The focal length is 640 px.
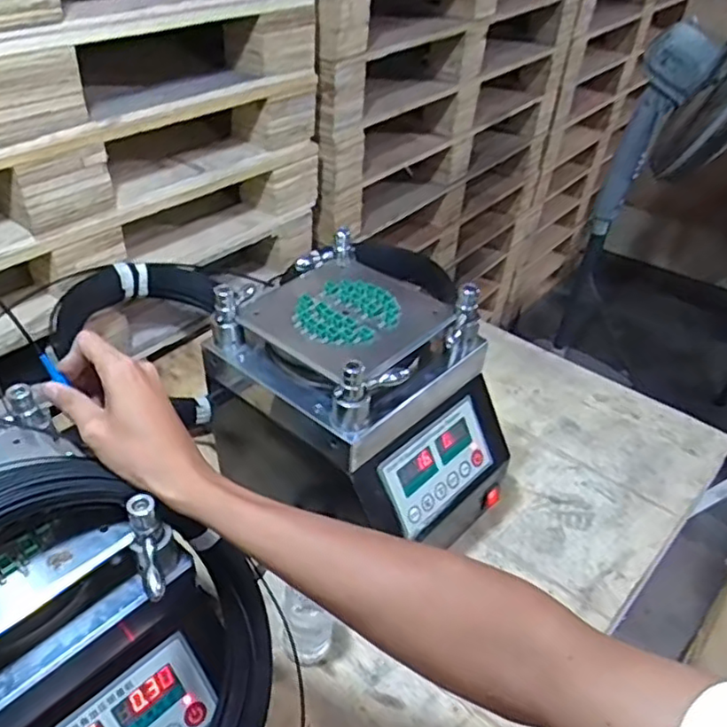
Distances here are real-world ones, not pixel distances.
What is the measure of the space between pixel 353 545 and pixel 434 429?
0.291m

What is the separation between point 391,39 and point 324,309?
2.863 feet

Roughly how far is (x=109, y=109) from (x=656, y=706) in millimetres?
968

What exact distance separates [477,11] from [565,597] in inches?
48.78

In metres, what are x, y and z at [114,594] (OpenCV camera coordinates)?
(-0.181, 0.168, 0.440)

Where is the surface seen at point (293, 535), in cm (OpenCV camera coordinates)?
(-4.6, 11.3, 40.8)

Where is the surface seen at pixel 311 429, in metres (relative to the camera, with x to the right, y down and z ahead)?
(-0.051, 0.065, 0.616)

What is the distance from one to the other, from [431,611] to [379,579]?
0.037 meters

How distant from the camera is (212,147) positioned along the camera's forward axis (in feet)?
3.893

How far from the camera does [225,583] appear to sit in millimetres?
479

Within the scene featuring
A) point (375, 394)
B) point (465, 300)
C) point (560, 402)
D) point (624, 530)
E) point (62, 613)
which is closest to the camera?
point (62, 613)

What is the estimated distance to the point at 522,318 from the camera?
2.578 meters

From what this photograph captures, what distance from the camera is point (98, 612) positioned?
0.426 metres

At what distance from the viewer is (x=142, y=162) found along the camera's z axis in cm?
110.0

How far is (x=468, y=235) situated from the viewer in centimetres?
198.5

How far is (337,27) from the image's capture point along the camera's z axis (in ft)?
3.863

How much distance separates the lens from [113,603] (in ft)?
1.414

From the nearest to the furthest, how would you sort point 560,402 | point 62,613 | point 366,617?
point 366,617 → point 62,613 → point 560,402

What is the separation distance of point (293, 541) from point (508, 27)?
1757 millimetres

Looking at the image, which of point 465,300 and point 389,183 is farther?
point 389,183

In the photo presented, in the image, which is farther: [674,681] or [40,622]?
[40,622]

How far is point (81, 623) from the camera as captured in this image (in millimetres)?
417

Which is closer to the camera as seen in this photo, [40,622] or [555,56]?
[40,622]
